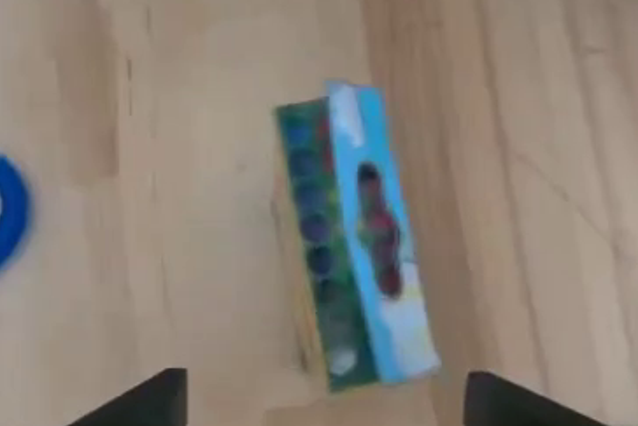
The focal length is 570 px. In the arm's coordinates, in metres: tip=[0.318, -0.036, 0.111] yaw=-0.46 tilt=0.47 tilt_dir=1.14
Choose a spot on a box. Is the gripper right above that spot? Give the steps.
Box: at (360, 235)
Going straight down, the gripper lands at: (329, 384)
Error right in the image ≈ 0.007 m
Error up in the image ≈ 0.034 m
Image right, in the arm's axes = (cos(yaw), sin(yaw)) = (cos(-0.46), sin(-0.46)) = (0.896, -0.444)
Image up, in the arm's axes = (-sin(yaw), cos(yaw)) = (0.444, 0.896)
Move = error right × image right + error up × image up = 0.007 × (0.896, -0.444) + 0.034 × (0.444, 0.896) = (0.021, 0.027) m
Target = tip + move = (0.318, -0.036) + (0.021, 0.027) = (0.339, -0.009) m
Distance to move = √(0.021² + 0.027²) = 0.034 m
Lined up (within 0.02 m)? 0.034 ≥ 0.02, so no
